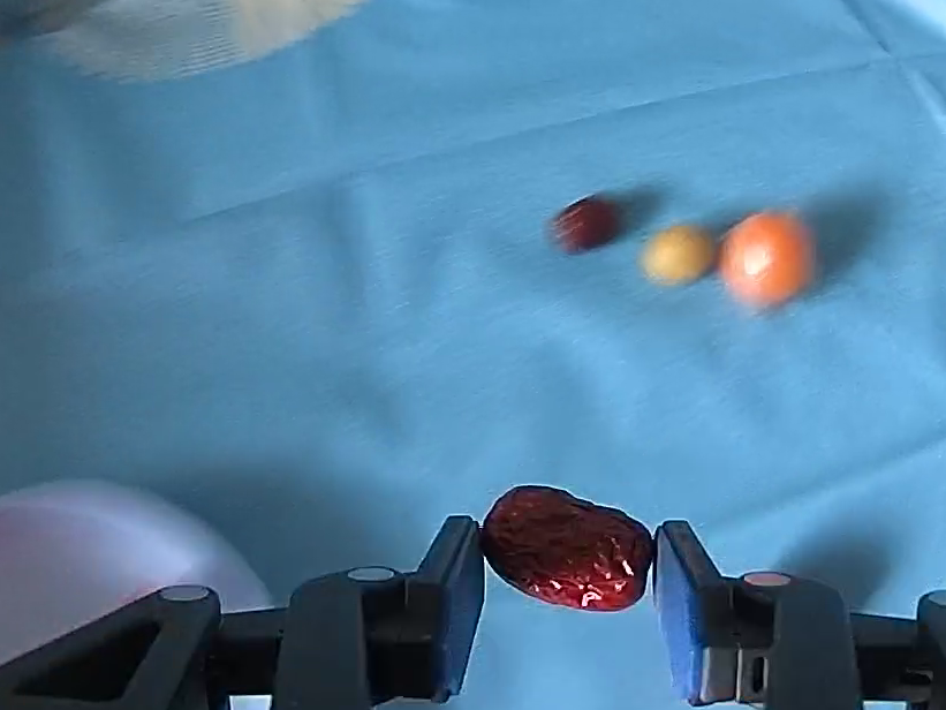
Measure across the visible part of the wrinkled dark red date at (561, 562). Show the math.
Physical size ≈ 1.9 cm
Edges: (547, 603), (584, 500)
Size in the image = √((584 - 547)² + (603 - 500)²) = 109 px
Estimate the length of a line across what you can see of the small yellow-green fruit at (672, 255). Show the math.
Physical size ≈ 3.1 cm
Edges: (641, 255), (713, 255)
Size in the image = 713 - 641 = 72 px
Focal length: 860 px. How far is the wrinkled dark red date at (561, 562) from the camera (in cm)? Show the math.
Distance from the camera = focal length · physical size / size in the image = 860 · 1.9 / 109 = 15.0 cm
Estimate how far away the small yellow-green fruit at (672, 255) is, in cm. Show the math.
Distance from the camera = focal length · physical size / size in the image = 860 · 3.1 / 72 = 37.0 cm
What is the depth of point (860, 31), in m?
0.465
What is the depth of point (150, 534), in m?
0.273
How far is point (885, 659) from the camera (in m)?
0.092
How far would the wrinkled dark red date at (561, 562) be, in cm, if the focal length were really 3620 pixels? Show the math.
Distance from the camera = focal length · physical size / size in the image = 3620 · 1.9 / 109 = 63.1 cm
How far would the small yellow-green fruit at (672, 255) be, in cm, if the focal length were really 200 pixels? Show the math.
Distance from the camera = focal length · physical size / size in the image = 200 · 3.1 / 72 = 8.6 cm
